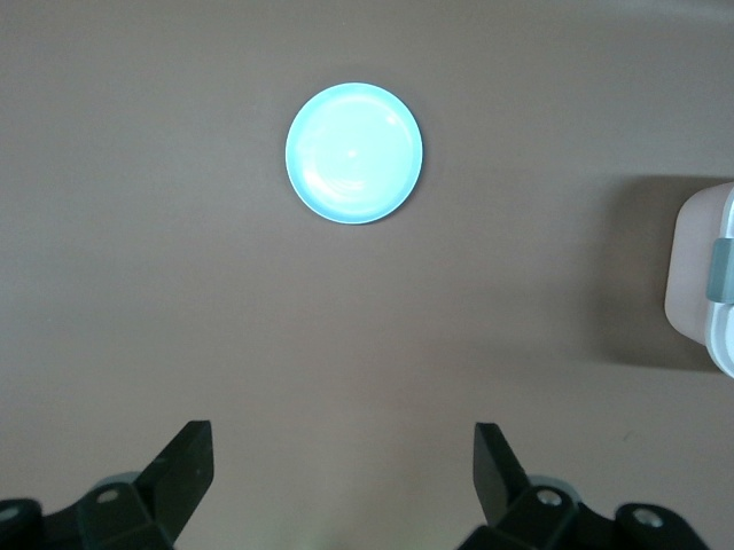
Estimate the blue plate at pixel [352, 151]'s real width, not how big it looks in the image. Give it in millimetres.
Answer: The span of the blue plate at pixel [352, 151] from edge to edge is 188 millimetres.
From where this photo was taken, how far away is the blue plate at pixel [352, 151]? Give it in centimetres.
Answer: Seen from the camera, the blue plate at pixel [352, 151] lies at a depth of 60.6 centimetres.
